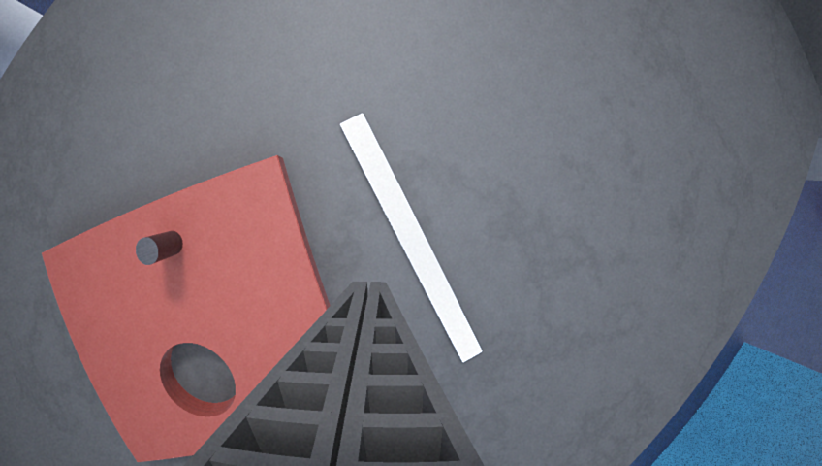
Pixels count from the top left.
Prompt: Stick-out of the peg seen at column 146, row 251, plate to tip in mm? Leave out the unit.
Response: 26

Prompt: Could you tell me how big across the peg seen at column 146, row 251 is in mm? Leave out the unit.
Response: 12

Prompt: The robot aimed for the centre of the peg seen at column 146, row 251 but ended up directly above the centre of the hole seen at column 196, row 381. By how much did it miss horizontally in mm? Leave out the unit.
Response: 72

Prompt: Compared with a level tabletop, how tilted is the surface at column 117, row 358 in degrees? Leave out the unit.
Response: 0

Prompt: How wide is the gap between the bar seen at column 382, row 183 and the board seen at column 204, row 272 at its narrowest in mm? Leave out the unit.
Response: 32

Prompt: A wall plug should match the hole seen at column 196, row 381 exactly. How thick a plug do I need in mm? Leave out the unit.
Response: 44

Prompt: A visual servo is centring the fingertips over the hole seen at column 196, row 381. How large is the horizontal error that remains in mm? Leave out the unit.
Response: 109

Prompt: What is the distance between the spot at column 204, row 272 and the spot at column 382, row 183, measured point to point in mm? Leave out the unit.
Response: 96

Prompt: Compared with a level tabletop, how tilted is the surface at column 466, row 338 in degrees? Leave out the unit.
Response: 0

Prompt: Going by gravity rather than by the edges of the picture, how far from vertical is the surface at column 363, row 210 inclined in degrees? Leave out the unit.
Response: 90

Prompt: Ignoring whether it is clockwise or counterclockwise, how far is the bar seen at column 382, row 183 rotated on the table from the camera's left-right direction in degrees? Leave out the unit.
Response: 63

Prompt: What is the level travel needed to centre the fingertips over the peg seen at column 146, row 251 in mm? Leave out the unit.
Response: 92

